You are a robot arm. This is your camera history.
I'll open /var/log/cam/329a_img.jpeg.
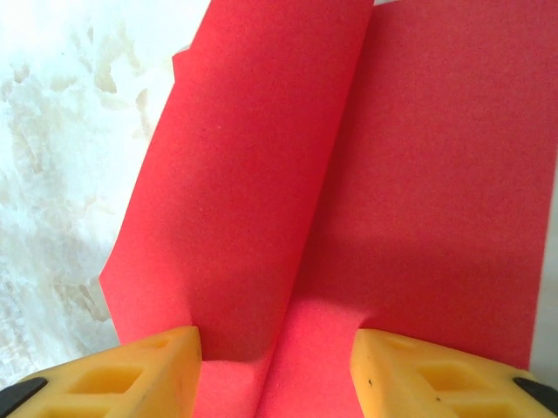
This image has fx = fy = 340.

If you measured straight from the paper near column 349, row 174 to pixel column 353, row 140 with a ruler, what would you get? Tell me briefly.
About 0.3 in.
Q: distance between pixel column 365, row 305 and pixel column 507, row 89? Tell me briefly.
Looks like 2.1 in.
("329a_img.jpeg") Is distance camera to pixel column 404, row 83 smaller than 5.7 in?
Yes
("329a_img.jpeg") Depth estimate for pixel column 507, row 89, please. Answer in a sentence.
The camera is 2.4 in from pixel column 507, row 89.
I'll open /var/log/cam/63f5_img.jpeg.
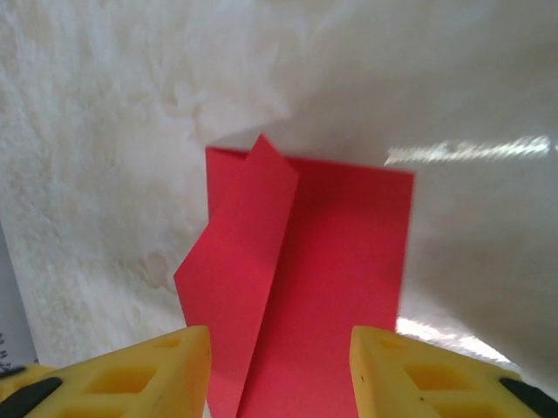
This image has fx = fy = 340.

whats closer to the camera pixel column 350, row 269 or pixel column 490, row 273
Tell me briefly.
Pixel column 490, row 273.
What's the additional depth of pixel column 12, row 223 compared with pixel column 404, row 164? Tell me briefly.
14.9 in behind.
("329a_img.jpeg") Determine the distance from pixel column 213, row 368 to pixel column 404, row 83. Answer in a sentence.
The distance is about 3.7 in.
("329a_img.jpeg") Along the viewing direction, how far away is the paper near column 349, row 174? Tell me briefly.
Roughly 3.1 in from the viewpoint.
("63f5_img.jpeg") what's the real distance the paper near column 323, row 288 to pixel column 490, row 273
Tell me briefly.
Somewhere around 2.2 in.
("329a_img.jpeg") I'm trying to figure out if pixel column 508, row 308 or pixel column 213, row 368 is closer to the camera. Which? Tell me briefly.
Going with pixel column 508, row 308.
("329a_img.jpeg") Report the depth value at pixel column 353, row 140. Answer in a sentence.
That's 3.1 in.
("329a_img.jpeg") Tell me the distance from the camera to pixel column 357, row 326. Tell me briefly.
Roughly 3.4 in.
